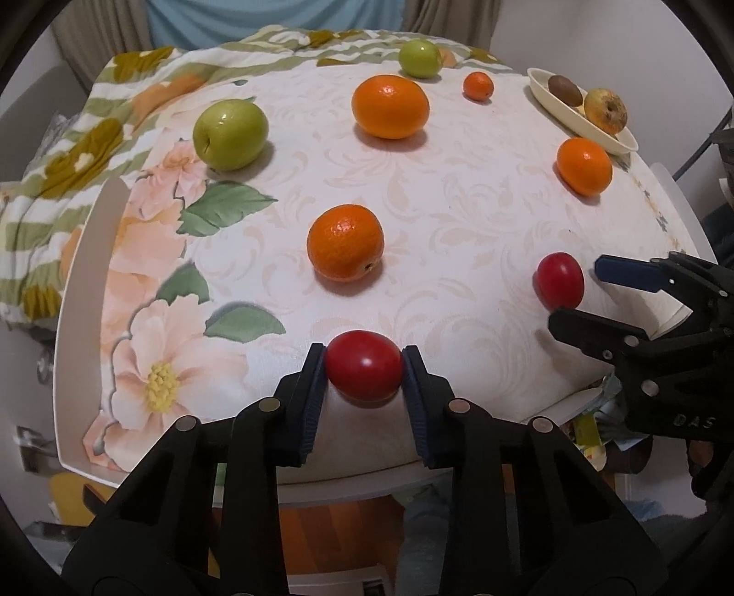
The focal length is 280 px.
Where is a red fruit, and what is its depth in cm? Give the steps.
Position in the image: (363, 363)
Endpoints: (356, 400), (370, 331)
Size in pixels = √((370 - 356)² + (400 - 331)²) = 70 px
Physical size ≈ 2.7 cm
Distance from the camera = focal length · physical size / size in pixels = 280 · 2.7 / 70 = 10.8 cm
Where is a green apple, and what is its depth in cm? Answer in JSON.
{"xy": [230, 131], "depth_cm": 14.7}
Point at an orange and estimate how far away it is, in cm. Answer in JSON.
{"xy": [391, 106], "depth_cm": 16.6}
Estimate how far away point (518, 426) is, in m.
0.07
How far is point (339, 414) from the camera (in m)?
0.11
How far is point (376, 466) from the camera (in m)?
0.10
